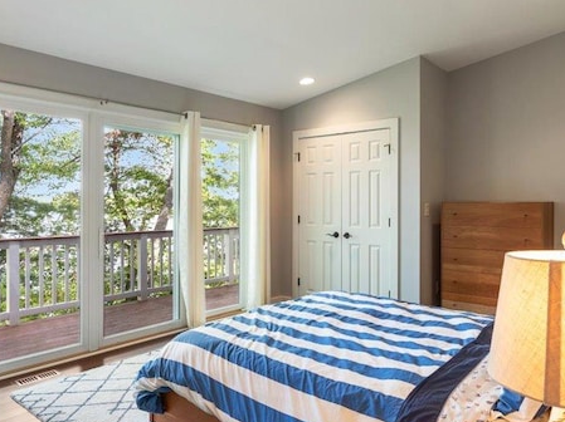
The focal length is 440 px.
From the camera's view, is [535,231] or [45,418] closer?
[45,418]

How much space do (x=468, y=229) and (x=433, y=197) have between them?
0.48 m

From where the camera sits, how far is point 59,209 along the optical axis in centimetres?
349

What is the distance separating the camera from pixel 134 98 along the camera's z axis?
3767 mm

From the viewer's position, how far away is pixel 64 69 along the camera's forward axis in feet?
11.0

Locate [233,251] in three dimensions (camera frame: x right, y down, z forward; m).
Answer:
(-0.53, 0.45, 4.89)

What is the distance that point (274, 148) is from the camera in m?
5.01

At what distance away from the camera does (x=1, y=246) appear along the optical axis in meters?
3.55

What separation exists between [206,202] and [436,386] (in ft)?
10.9

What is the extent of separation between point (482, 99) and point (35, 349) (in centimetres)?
441

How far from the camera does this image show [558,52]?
12.1ft

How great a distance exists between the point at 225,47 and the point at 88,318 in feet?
7.82

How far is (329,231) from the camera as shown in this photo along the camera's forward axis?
15.2 feet

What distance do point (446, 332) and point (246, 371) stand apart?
0.98 meters

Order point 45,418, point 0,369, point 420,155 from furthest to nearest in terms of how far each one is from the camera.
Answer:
point 420,155, point 0,369, point 45,418

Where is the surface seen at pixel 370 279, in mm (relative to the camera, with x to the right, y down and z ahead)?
(872, 672, 4285)

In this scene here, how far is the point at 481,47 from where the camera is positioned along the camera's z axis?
12.4 ft

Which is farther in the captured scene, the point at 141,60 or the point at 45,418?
the point at 141,60

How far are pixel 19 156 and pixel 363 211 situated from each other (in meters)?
2.92

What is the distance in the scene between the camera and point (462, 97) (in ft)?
14.0

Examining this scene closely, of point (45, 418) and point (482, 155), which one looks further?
point (482, 155)

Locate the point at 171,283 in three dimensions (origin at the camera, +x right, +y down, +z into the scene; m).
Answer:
(-1.06, 0.70, 4.33)

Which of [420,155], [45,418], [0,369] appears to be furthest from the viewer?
[420,155]
